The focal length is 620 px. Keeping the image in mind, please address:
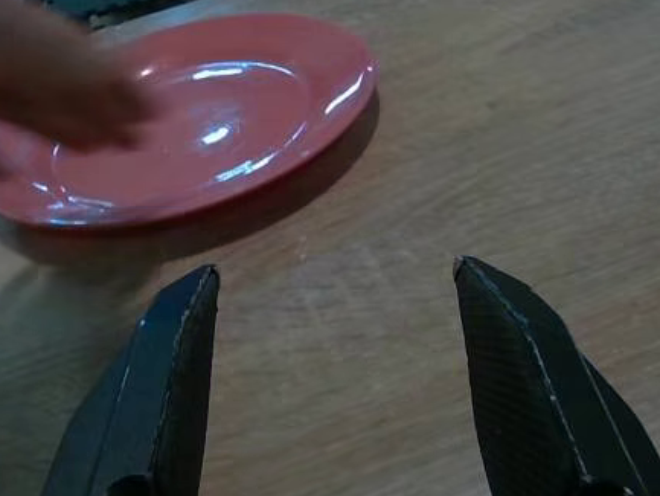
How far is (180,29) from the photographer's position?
402 millimetres

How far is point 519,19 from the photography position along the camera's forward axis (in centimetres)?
37.3

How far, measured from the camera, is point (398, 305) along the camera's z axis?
0.700 feet

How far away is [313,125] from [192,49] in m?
0.141

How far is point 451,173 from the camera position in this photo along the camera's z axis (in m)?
0.266

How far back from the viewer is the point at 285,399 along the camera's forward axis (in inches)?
7.58

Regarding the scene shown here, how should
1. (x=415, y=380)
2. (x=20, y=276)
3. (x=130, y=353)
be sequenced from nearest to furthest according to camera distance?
(x=130, y=353) < (x=415, y=380) < (x=20, y=276)

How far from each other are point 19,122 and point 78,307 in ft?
0.248

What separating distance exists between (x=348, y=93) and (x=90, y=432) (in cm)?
25.9

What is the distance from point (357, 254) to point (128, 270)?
0.093 metres

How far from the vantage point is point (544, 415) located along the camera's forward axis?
75 mm

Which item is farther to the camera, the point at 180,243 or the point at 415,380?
the point at 180,243

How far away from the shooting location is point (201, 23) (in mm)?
403

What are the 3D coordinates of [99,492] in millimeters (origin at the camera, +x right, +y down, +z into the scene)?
(-23, 25, 63)

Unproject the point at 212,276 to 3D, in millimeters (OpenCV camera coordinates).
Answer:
(-19, 5, 103)

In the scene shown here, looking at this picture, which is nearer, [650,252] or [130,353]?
[130,353]

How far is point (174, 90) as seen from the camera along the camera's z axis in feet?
1.225

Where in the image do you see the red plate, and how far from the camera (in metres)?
(238, 138), 0.316 metres
